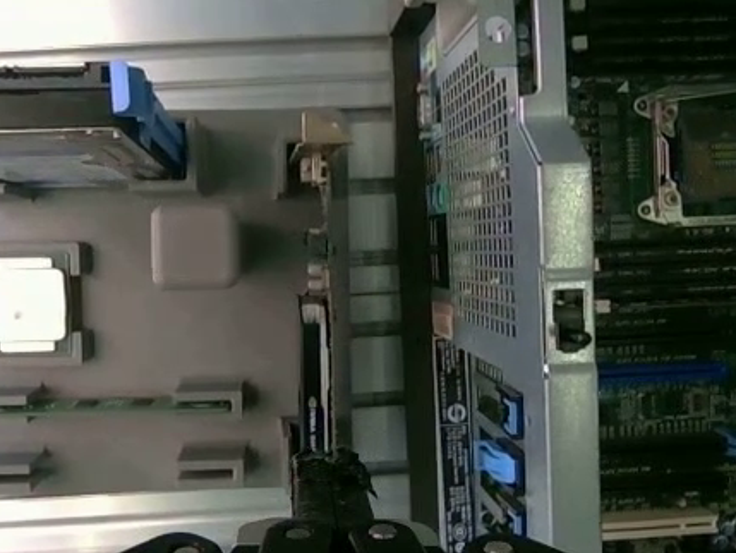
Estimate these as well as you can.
Which object has the greater depth, point [33, 375] or point [594, 552]?
point [33, 375]
Identify whichever of point [60, 83] and point [256, 504] lies farther from the camera.
point [256, 504]
Is point [611, 74] out past 20 inches from the camera? Return a boolean.
false
is point [131, 347] closer than 28 inches to the camera
Return a boolean.
true
Determine whether point [446, 433] is positioned at a distance of less than 6 inches from the camera. Return a boolean.
false
Distance of point [594, 552] relative to point [33, 375] in inches?
11.2
